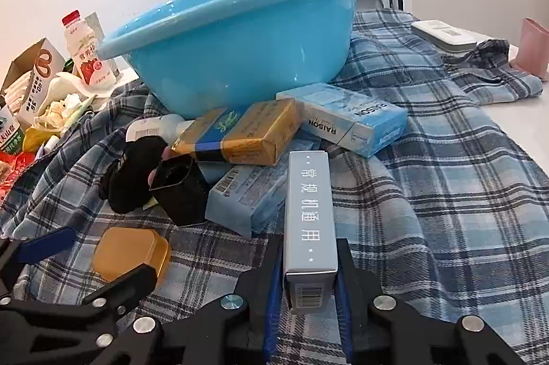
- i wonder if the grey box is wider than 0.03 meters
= No.
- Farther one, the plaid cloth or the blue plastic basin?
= blue plastic basin
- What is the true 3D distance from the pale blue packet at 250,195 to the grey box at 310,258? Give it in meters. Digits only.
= 0.087
